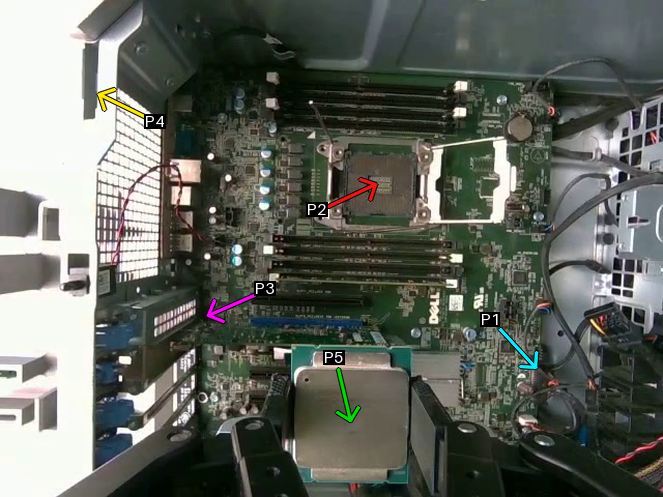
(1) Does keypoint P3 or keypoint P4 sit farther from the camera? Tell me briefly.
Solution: It would be keypoint P3.
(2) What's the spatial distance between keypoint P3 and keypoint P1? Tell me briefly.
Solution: That's roughly 272 mm.
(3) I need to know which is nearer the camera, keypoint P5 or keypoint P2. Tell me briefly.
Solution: Keypoint P5 sits closer.
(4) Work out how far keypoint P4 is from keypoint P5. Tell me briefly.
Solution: It's about 189 mm.
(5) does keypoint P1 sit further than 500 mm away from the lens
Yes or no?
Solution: no
